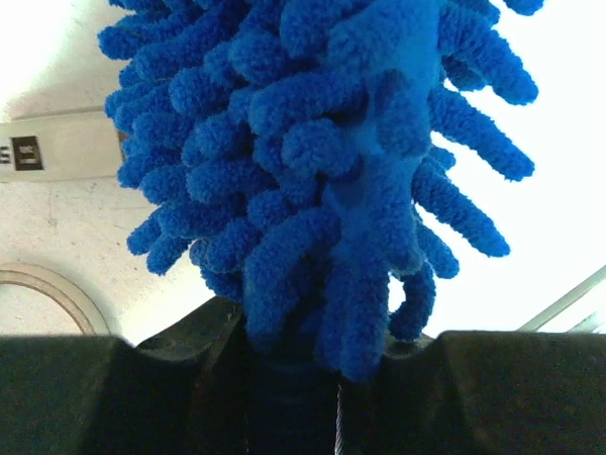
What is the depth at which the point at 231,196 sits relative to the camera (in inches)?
3.24

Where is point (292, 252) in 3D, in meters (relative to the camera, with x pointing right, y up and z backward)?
(-0.002, -0.005, -0.075)

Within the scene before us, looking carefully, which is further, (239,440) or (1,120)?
(1,120)

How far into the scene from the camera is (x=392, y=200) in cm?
6.9

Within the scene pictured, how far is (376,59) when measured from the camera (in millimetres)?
65

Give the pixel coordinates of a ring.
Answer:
(34, 282)

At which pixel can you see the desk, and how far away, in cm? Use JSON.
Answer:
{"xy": [34, 39], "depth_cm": 17.6}

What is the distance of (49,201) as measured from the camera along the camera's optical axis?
20.0 centimetres

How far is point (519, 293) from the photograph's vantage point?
18.6 centimetres

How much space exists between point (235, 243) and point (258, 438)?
0.046 metres

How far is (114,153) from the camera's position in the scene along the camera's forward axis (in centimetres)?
13.6

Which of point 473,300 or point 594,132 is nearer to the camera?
point 594,132

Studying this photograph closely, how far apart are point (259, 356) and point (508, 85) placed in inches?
2.86

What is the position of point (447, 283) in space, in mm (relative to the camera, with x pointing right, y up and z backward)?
(68, -26, -188)

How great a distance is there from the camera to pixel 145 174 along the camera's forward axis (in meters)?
0.087

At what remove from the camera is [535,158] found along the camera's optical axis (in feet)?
0.550

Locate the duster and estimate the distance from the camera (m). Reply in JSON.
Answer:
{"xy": [327, 151], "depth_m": 0.067}

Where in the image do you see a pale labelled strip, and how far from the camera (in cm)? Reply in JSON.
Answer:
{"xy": [49, 151], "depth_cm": 14.6}

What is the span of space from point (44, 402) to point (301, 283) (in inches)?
2.13

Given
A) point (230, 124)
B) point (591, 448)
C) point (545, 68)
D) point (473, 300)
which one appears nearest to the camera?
point (591, 448)

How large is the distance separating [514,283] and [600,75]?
9.3cm
